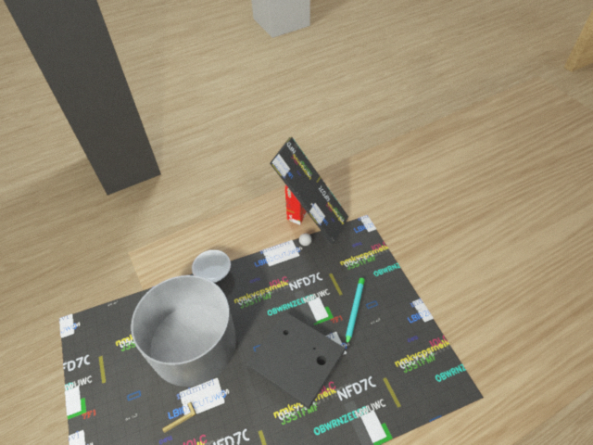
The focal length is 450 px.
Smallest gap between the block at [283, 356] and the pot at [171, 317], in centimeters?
4
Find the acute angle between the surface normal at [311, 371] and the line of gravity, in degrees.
0
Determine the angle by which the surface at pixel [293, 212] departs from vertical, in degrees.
0
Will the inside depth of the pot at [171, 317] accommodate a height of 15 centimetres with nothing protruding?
No.
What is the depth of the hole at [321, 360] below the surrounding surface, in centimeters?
2
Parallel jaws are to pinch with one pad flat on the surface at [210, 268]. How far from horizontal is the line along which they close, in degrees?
89
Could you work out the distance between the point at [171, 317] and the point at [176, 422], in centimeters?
20
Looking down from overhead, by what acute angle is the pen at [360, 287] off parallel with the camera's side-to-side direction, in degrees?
74
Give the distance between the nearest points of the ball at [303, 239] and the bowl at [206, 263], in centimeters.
16
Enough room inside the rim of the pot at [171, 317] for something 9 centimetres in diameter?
Yes.
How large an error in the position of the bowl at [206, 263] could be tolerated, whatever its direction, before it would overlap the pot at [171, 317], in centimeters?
4
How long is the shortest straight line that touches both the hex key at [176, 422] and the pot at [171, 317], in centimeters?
3
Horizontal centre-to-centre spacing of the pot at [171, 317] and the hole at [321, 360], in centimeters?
25
